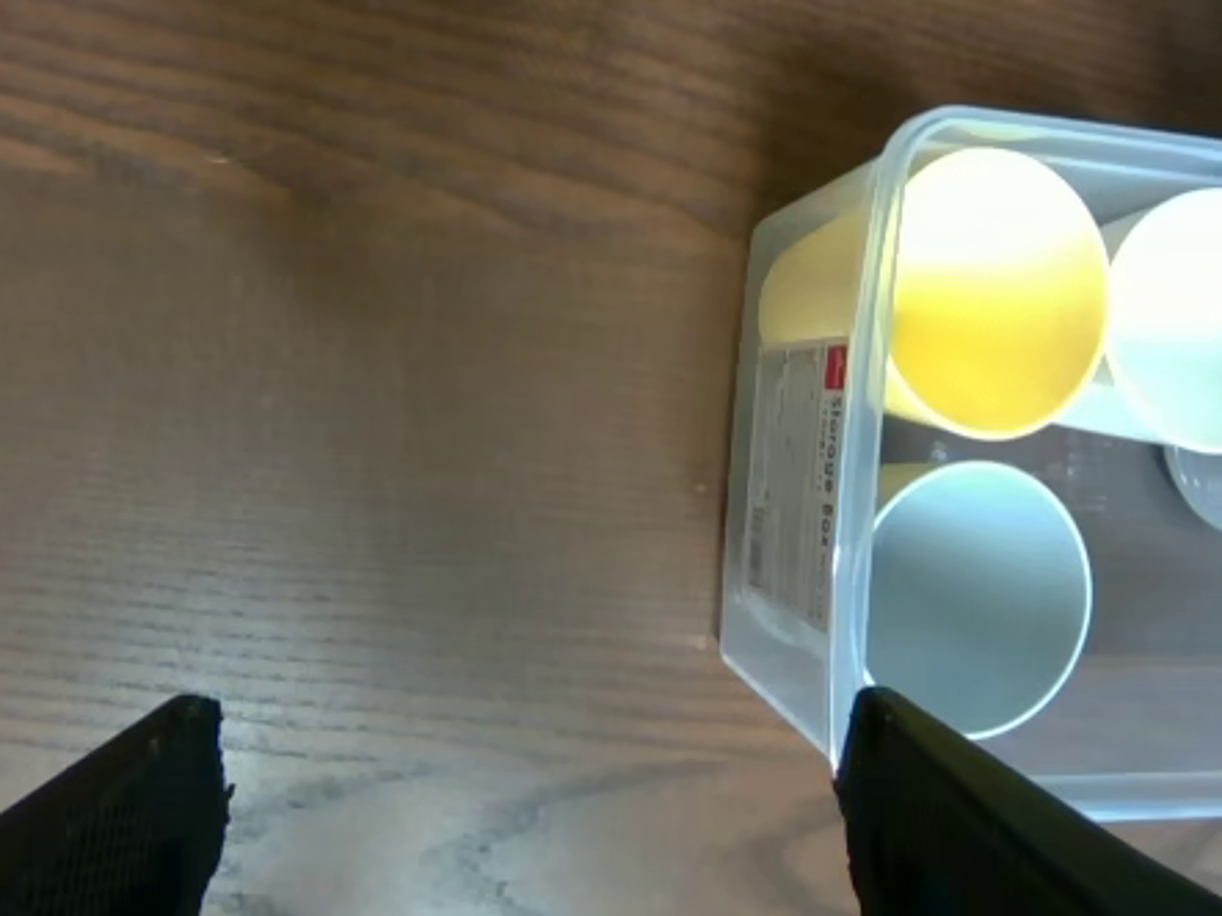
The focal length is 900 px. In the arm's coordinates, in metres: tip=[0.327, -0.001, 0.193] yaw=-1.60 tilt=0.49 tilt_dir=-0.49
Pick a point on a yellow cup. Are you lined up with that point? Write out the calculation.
Yellow cup: pixel (999, 269)
Where the gripper would land: (375, 526)
Offset right in the image: about 0.170 m
Offset up in the image: about 0.080 m
Image right, in the arm's axes = (cos(yaw), sin(yaw)) = (cos(-1.60), sin(-1.60)) = (-0.029, -1.000)
Image up, in the arm's axes = (-sin(yaw), cos(yaw)) = (1.000, -0.029)
Move = offset right * image right + offset up * image up = 0.170 * (-0.029, -1.000) + 0.080 * (1.000, -0.029) = (0.075, -0.172) m
Target = tip + move = (0.327, -0.001) + (0.075, -0.172) = (0.402, -0.173) m
Length of the move = sqrt(0.075^2 + (-0.172)^2) = 0.188 m
Lined up (within 0.02 m)? 0.188 >= 0.02, so no
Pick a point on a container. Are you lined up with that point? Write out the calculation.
Container: pixel (1215, 718)
Where the gripper would land: (375, 526)
Offset right in the image: about 0.354 m
Offset up in the image: about -0.090 m
Image right, in the arm's axes = (cos(yaw), sin(yaw)) = (cos(-1.60), sin(-1.60)) = (-0.029, -1.000)
Image up, in the arm's axes = (-sin(yaw), cos(yaw)) = (1.000, -0.029)
Move = offset right * image right + offset up * image up = 0.354 * (-0.029, -1.000) + (-0.090) * (1.000, -0.029) = (-0.100, -0.351) m
Target = tip + move = (0.327, -0.001) + (-0.100, -0.351) = (0.227, -0.352) m
Length of the move = sqrt((-0.100)^2 + (-0.351)^2) = 0.365 m
Lined up (within 0.02 m)? 0.365 >= 0.02, so no
